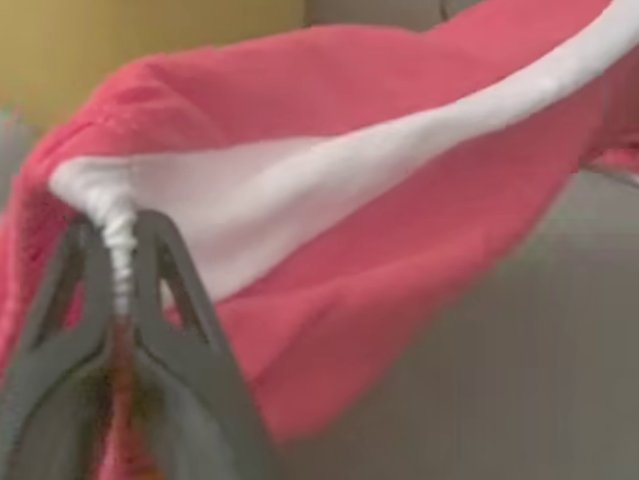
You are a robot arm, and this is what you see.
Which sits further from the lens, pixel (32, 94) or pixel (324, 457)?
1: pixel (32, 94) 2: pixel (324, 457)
1
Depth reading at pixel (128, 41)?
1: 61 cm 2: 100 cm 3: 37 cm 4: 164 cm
1
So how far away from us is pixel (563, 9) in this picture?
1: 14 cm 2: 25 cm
2
